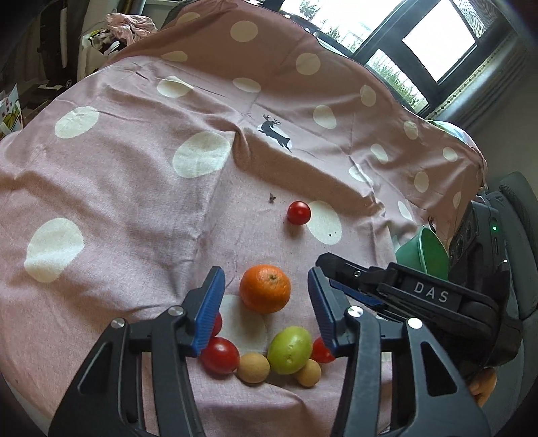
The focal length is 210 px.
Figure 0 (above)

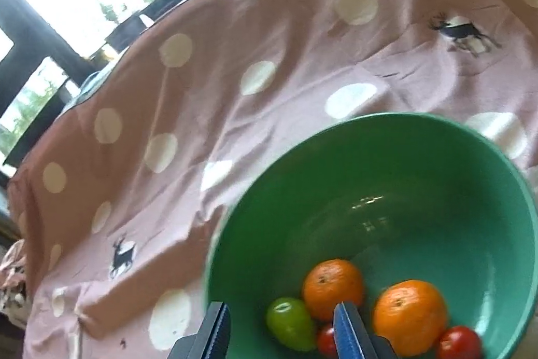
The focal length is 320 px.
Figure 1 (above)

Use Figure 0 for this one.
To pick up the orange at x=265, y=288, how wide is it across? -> About 4.1 cm.
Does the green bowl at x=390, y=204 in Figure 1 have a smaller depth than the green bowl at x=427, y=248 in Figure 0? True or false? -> True.
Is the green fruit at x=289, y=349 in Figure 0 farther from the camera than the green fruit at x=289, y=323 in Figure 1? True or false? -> False.
